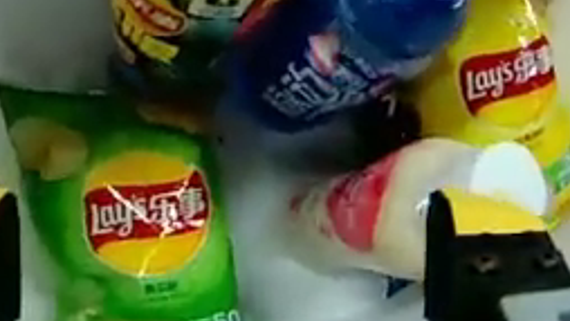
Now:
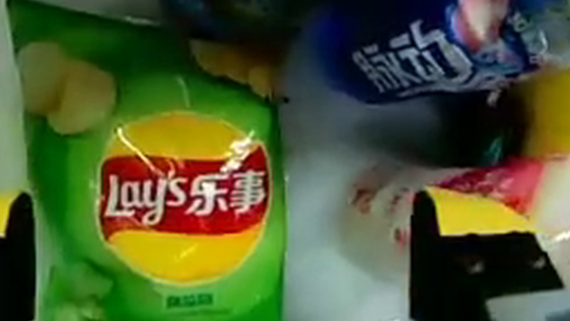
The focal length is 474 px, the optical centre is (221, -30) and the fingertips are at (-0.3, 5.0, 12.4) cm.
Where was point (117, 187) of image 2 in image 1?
[97, 212]
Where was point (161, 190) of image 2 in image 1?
[128, 208]
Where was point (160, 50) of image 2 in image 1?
[114, 112]
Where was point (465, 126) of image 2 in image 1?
[371, 137]
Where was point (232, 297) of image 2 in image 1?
[191, 281]
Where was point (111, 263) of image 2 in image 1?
[102, 272]
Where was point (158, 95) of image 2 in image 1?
[118, 144]
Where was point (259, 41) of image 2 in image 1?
[180, 97]
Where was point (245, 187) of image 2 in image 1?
[189, 200]
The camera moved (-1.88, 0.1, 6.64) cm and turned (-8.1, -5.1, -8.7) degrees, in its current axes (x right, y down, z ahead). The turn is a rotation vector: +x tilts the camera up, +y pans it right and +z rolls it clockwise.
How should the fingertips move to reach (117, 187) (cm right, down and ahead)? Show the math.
Same point in image 1: (97, 212)
Lens distortion: too large to triangulate
Depth by eye: about 15.0 cm
Right of the camera: about -3.6 cm
Down from the camera: about 7.5 cm
From the fingertips = (right, down, depth) - fingertips = (-3.6, 7.5, 15.0) - (-0.3, 5.0, 12.4) = (-3.3, 2.5, 2.6) cm
Would closing now pinch that exact spot? no
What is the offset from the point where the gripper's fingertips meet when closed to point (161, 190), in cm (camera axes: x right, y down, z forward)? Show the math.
Same point in image 1: (128, 208)
Lens distortion: too large to triangulate
Depth by eye: about 14.8 cm
Right of the camera: about -2.0 cm
Down from the camera: about 7.5 cm
From the fingertips = (right, down, depth) - fingertips = (-2.0, 7.5, 14.8) - (-0.3, 5.0, 12.4) = (-1.7, 2.5, 2.4) cm
Would closing now pinch that exact spot? no
